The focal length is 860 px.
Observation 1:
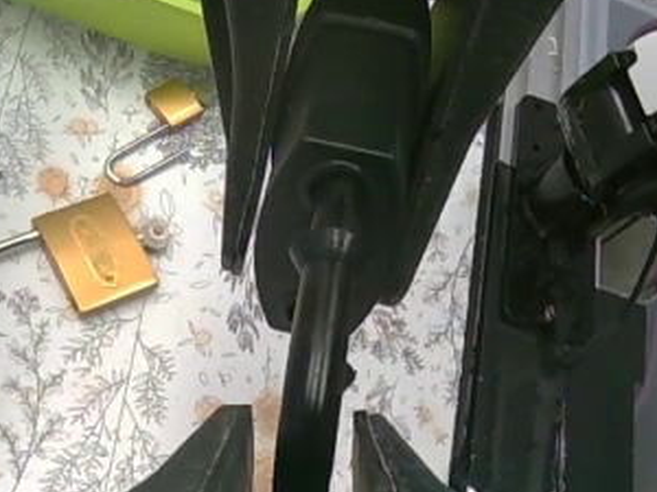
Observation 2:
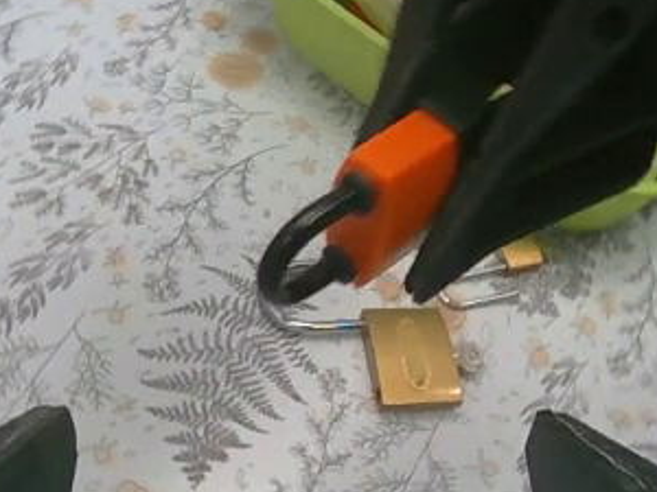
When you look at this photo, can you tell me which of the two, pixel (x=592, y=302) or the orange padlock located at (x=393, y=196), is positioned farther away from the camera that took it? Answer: pixel (x=592, y=302)
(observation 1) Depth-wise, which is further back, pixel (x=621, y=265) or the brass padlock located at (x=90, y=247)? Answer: pixel (x=621, y=265)
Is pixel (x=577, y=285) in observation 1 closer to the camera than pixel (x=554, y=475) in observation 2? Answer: No.
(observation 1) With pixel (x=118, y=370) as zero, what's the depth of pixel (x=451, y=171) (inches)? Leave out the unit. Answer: -12.2
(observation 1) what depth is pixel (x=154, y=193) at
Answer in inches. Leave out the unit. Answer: 21.5
